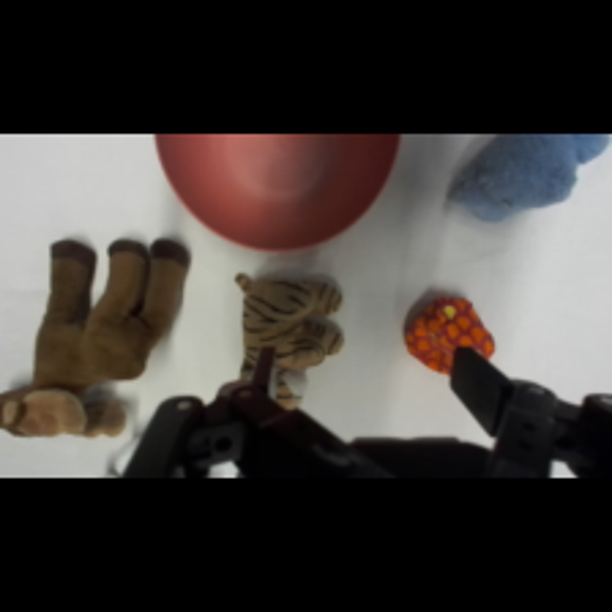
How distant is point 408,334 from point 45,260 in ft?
1.175

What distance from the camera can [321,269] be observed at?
0.321 metres

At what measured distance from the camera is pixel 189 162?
0.870 ft

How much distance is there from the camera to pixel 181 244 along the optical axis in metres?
0.316

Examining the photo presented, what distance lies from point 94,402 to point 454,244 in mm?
396

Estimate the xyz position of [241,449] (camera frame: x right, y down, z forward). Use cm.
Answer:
(-2.0, 4.3, 10.1)

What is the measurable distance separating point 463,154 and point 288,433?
31.0 centimetres

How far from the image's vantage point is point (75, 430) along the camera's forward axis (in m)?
0.301

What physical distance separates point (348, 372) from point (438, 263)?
5.57 inches

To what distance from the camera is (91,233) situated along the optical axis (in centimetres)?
31.4

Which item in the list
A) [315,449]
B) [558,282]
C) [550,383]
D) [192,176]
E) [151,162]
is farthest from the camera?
[550,383]

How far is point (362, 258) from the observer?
0.318 m

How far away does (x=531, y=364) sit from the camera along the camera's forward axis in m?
0.343

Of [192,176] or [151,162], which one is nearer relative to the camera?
[192,176]

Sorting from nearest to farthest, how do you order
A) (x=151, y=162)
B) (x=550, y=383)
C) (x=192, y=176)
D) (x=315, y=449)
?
(x=315, y=449) → (x=192, y=176) → (x=151, y=162) → (x=550, y=383)

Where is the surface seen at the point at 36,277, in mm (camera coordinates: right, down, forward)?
(-265, -32, 324)

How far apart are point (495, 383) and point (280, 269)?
235mm

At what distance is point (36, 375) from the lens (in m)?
0.299

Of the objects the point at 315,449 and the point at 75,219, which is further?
the point at 75,219

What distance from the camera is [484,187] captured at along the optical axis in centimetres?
25.5

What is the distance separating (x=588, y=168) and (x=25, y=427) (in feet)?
1.819

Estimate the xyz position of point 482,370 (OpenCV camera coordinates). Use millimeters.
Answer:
(66, 23, 125)

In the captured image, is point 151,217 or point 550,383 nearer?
point 151,217
